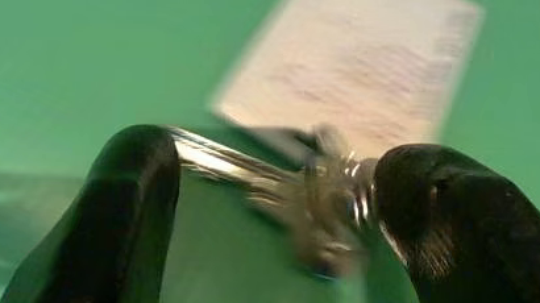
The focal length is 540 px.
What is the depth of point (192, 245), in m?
0.11
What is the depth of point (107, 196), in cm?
7.5
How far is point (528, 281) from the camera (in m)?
0.06
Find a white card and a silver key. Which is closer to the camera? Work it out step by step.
White card: at (362, 52), depth ≈ 13.9 cm
Silver key: at (322, 200), depth ≈ 11.5 cm
Compare the depths: 11.5 < 13.9
Answer: silver key
